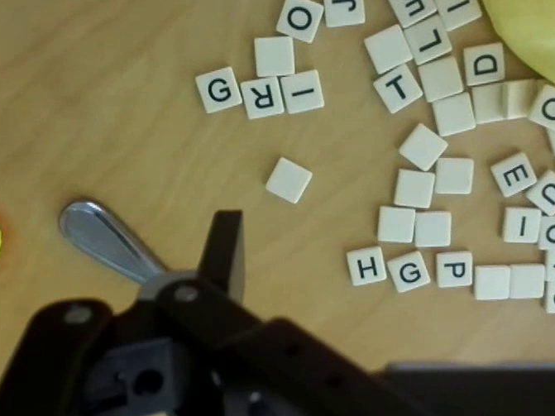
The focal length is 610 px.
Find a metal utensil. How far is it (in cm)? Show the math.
Pixel: (95, 231)
Edges: (99, 261), (125, 224)
Span in the image = √((125 - 99)² + (261 - 224)²) = 45 px
Actual span ≈ 2.5 cm
Depth = focal length × actual span / span in the image = 610 × 2.5 / 45 = 33.9 cm
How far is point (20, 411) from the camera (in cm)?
8.6
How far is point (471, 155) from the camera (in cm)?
31.7
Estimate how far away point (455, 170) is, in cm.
31.7
